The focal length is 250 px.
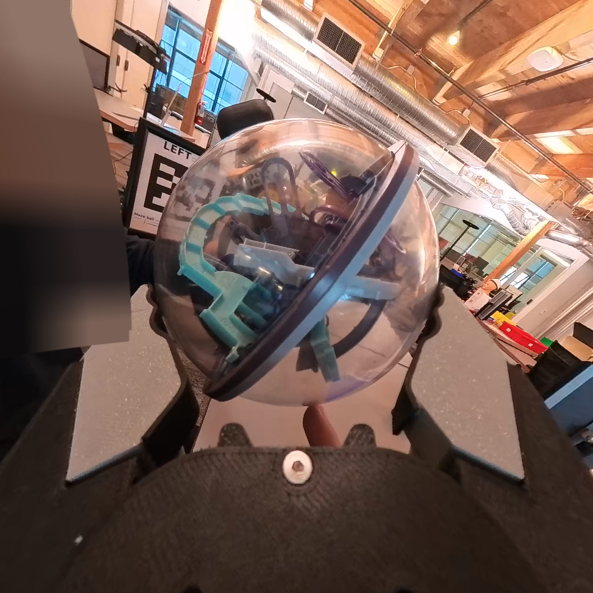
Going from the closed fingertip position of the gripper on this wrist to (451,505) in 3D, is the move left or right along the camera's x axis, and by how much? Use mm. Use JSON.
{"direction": "right", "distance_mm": 28}

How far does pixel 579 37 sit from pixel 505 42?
1.31m

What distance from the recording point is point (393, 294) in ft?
0.33

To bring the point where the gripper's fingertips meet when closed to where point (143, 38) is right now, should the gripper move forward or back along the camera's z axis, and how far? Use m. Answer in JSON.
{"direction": "forward", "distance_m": 1.332}

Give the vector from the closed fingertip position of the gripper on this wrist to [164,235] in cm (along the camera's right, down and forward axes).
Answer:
(-6.0, -1.4, -3.9)

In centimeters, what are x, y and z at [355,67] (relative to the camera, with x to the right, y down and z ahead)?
(87.8, -343.2, 373.3)

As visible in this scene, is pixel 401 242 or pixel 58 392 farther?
pixel 401 242

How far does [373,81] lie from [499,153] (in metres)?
2.62

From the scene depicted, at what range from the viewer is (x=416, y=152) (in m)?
0.10

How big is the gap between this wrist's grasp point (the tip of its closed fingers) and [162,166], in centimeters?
76.5

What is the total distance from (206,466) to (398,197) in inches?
3.67

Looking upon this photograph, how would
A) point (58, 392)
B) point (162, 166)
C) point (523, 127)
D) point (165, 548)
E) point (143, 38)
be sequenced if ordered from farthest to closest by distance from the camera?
point (523, 127) → point (143, 38) → point (162, 166) → point (58, 392) → point (165, 548)

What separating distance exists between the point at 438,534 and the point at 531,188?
6.64 m

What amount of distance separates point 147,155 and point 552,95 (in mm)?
5339

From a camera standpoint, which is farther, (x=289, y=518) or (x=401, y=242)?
(x=401, y=242)

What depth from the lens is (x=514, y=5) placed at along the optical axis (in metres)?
2.59

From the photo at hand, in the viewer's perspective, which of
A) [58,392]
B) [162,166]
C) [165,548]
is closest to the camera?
[165,548]

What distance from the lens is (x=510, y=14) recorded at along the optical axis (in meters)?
2.69

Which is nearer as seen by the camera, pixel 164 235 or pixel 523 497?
pixel 523 497

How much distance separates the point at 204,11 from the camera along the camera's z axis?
4.87 m

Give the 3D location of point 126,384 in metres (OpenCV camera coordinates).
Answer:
(-0.048, 0.025, 0.070)

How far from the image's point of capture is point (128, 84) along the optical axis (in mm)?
4509

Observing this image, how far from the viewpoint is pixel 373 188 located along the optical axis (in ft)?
0.31

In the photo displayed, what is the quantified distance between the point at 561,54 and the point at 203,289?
4.03m

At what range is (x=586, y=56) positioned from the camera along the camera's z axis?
2.67 metres

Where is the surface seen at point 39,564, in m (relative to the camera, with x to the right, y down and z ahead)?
(-0.042, 0.044, 0.041)

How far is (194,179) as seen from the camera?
11.4cm
